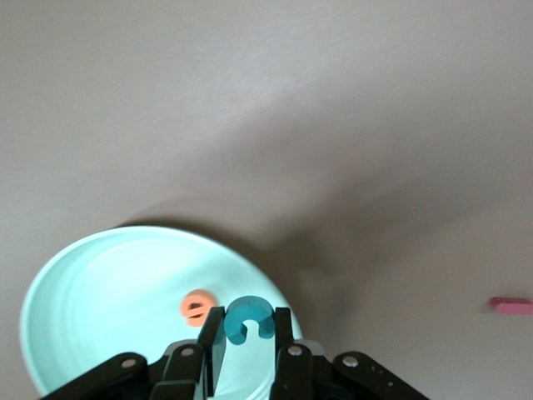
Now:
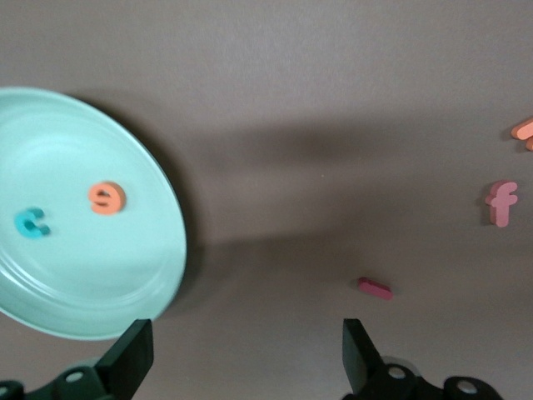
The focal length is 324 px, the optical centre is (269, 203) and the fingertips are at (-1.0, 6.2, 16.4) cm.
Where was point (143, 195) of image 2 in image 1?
[232, 291]
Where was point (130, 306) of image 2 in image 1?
out of view
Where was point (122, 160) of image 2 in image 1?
[201, 265]
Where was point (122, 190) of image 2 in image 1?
[211, 294]
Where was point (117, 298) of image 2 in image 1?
out of view
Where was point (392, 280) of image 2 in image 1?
[528, 290]
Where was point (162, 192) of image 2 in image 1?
[251, 281]
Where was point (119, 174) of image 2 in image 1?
[202, 279]
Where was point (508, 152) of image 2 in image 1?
out of view
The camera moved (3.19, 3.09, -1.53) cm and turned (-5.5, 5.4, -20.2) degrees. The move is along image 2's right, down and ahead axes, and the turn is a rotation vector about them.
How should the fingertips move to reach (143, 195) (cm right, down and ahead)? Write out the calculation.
Match in image 1: (232, 291)
Lens distortion: small
With the camera's turn undone = (232, 291) rotated by (5.5, -5.4, 20.2) degrees = (179, 237)
Shift in y = 237 − 195 = 42 px
Pixels from centre = 237 − 203 = 34 px
Depth = (focal length × move down − pixels from centre × move ahead) / shift = (324 × 3.09 − 34 × (-1.53)) / 42 = (1001.16 − (-52.02)) / 42 = 1053.18 / 42 = 25.1 cm
Right of the camera = (x − centre x) × depth / focal length = (143 − 269) × 25.1 / 324 = -9.8 cm
Down from the camera = (y − centre y) × depth / focal length = (195 − 203) × 25.1 / 324 = -0.6 cm
Offset = (right, down, depth) − fingertips = (-9.8, -0.6, 25.1) − (-1.0, 6.2, 16.4) = (-8.8, -6.8, 8.7) cm
Between the fingers? no
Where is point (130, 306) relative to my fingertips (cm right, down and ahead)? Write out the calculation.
Match in image 1: out of view, so can't triangulate
Depth ≈ 26.6 cm
Right of the camera = (x − centre x) × depth / focal length = (130 − 269) × 26.6 / 324 = -11.4 cm
Down from the camera = (y − centre y) × depth / focal length = (306 − 203) × 26.6 / 324 = 8.5 cm
Offset = (right, down, depth) − fingertips = (-11.4, 8.5, 26.6) − (-1.0, 6.2, 16.4) = (-10.4, 2.3, 10.2) cm
Between the fingers? no
